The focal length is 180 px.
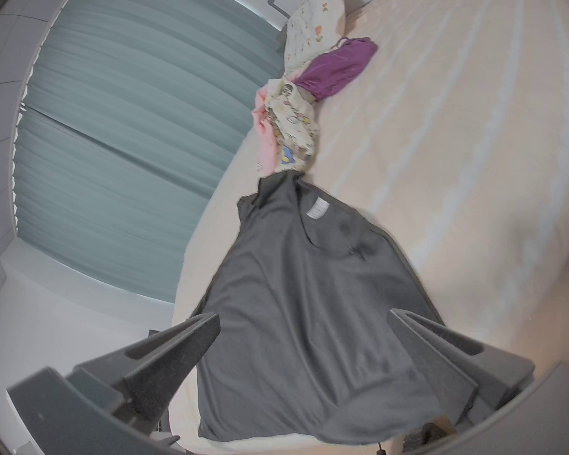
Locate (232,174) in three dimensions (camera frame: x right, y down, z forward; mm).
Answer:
(-296, -294, 994)

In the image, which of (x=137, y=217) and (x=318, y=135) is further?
(x=137, y=217)

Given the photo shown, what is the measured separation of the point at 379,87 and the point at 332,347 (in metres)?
0.39

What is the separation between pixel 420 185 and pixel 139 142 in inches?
74.93

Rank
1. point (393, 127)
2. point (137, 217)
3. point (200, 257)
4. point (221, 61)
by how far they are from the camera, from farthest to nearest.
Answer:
1. point (137, 217)
2. point (221, 61)
3. point (200, 257)
4. point (393, 127)

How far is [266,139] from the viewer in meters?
0.39

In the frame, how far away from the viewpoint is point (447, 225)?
117 millimetres

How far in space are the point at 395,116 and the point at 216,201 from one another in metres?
1.04

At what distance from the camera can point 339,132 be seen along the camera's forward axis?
0.30m

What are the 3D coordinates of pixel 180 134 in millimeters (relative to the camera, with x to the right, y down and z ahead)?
(-892, -775, 1355)

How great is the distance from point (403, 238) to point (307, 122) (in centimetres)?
33.2

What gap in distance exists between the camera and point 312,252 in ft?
0.78

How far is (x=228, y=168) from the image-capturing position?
122.0 centimetres

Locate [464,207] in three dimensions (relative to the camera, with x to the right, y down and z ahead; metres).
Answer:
(0.145, -0.015, 0.108)

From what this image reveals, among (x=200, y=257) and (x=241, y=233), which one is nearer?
(x=241, y=233)

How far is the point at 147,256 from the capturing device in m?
1.84

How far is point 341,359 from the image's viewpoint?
0.15 metres

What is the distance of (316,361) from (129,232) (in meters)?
2.23

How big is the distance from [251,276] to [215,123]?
152.3 cm

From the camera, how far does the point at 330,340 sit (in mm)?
165

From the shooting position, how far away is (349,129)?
0.27m

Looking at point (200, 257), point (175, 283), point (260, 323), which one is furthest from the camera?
point (175, 283)

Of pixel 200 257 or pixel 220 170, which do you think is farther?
pixel 220 170
